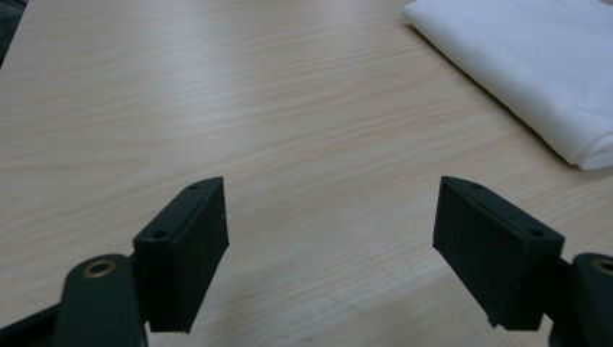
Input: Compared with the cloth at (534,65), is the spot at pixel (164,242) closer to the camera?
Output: Yes
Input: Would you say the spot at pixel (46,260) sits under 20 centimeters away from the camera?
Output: Yes
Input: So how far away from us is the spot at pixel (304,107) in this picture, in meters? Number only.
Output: 0.192
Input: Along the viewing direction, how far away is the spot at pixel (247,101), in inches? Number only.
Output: 7.6
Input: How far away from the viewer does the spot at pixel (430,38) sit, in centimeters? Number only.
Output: 24.5
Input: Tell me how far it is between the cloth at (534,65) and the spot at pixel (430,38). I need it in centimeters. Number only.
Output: 7.9
